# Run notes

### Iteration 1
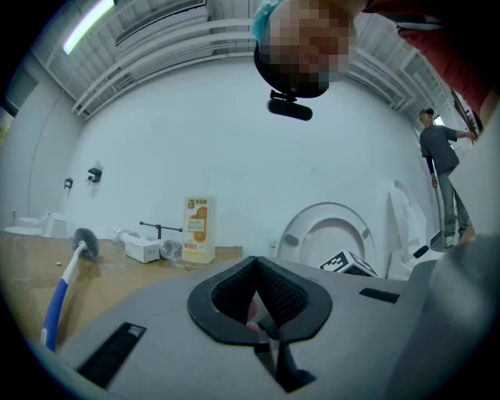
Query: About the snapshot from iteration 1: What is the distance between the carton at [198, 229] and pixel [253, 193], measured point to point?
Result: 308 mm
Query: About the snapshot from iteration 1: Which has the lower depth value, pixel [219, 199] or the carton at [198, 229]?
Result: The carton at [198, 229]

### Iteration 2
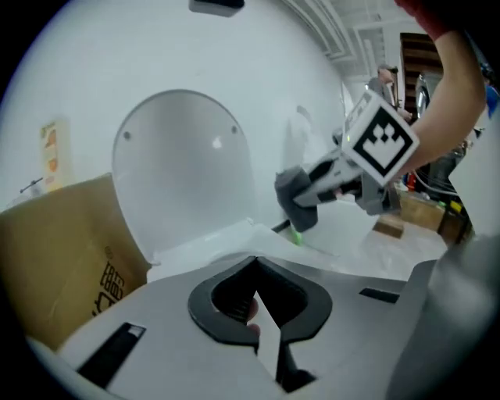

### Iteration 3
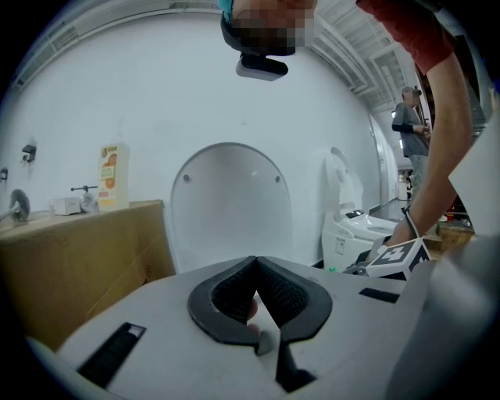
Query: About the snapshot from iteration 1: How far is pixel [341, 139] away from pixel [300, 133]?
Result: 319 mm
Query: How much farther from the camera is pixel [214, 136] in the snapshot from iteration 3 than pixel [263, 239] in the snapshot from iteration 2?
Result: 128 mm
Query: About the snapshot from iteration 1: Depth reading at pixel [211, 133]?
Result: 640 mm
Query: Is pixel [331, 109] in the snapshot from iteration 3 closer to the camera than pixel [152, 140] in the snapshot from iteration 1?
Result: Nope
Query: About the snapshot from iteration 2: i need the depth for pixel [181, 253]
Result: 260 mm
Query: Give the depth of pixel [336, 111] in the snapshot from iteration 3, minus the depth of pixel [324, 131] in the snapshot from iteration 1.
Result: 248 mm
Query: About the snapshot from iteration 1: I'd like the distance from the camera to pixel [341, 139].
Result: 656 mm
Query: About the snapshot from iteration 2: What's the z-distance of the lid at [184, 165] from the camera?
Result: 260 mm
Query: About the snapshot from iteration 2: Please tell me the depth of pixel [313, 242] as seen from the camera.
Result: 751 mm
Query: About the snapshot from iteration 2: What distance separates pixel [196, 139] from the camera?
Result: 266 mm
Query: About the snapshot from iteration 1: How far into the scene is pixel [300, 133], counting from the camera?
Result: 649 mm
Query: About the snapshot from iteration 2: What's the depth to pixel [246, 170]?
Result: 355 mm
